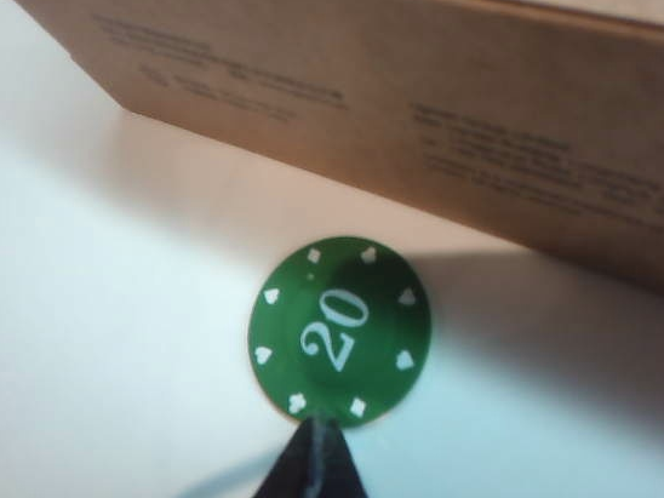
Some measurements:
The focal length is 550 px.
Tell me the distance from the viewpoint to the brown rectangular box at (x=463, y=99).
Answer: ~7.3 centimetres
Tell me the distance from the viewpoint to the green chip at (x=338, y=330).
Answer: ~11.3 centimetres
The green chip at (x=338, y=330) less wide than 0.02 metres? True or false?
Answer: false
